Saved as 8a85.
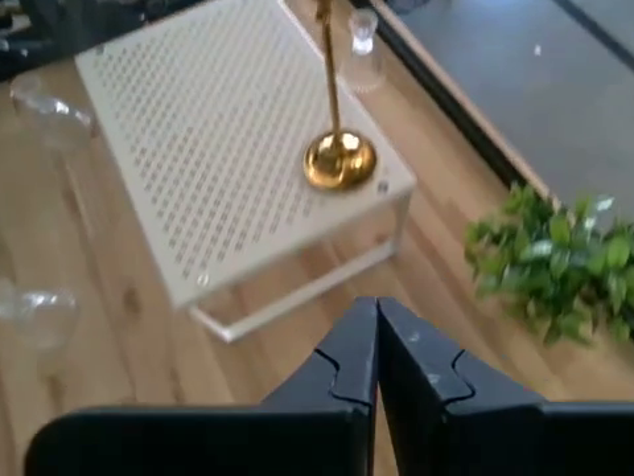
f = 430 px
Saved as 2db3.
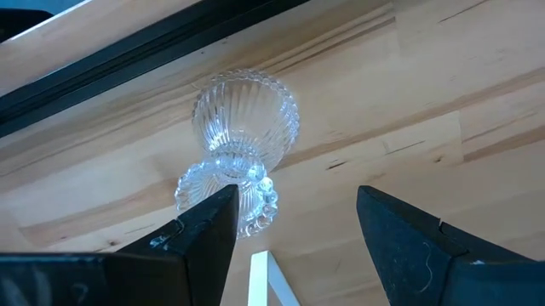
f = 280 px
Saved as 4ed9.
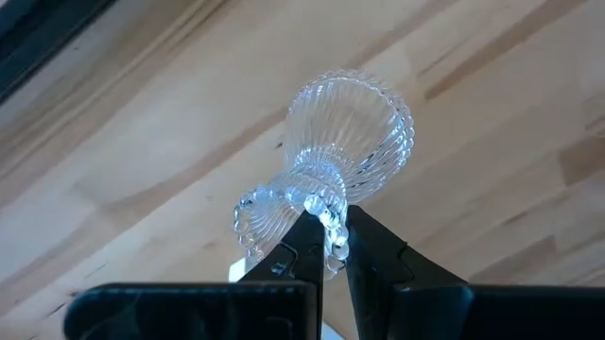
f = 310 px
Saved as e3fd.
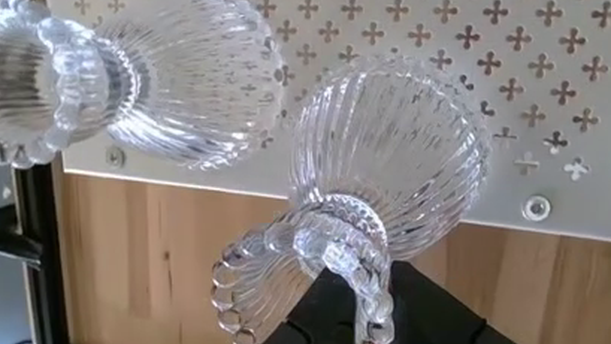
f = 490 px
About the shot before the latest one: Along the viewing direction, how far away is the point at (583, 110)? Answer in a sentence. The camera depth at the point at (583, 110) is 0.208 m.
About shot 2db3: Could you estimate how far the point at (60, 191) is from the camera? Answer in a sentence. The estimated depth of the point at (60, 191) from the camera is 0.208 m.
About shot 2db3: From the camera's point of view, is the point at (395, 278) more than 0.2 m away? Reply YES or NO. NO.
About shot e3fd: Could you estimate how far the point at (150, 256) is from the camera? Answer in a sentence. The point at (150, 256) has a depth from the camera of 0.410 m.
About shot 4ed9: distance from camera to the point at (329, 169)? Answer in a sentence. Measured from the camera, the point at (329, 169) is 0.133 m away.
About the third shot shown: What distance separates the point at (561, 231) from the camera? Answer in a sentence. Looking through the camera, the point at (561, 231) is about 0.268 m away.
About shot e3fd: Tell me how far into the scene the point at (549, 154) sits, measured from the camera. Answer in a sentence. Looking through the camera, the point at (549, 154) is about 0.158 m away.
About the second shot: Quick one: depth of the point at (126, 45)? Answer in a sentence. Measured from the camera, the point at (126, 45) is 0.142 m away.
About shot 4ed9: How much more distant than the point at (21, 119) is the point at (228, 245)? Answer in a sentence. With the point at (21, 119) set to zero depth, the point at (228, 245) sits at 0.061 m.
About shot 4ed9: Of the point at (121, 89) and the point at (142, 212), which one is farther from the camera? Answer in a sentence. Between the point at (142, 212) and the point at (121, 89), the one lying at greater depth is the point at (142, 212).
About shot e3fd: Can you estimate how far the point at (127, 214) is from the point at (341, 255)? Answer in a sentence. Going straight from the point at (341, 255) to the point at (127, 214) covers 0.347 m.
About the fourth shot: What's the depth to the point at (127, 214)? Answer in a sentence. The point at (127, 214) sits 0.408 m from the camera.
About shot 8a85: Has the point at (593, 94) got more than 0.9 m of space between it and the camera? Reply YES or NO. YES.
